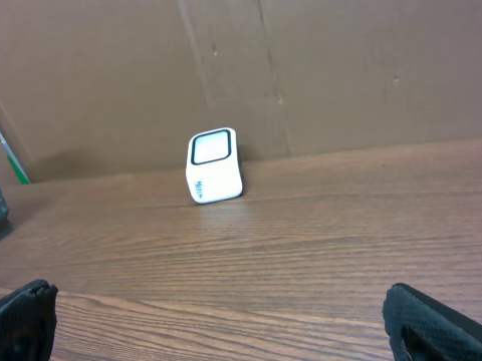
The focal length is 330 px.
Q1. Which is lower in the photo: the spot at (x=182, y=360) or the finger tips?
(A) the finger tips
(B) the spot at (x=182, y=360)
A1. (B) the spot at (x=182, y=360)

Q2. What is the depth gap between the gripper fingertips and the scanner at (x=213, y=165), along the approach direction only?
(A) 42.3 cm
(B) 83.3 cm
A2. (A) 42.3 cm

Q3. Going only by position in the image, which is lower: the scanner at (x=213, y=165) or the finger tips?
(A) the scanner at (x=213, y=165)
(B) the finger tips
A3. (B) the finger tips

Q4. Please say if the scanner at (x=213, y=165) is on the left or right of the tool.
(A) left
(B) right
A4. (A) left

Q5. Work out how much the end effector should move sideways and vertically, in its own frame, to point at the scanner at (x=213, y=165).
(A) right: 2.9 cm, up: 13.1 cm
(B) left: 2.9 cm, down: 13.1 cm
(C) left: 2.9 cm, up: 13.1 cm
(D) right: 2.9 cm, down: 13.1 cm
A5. (B) left: 2.9 cm, down: 13.1 cm

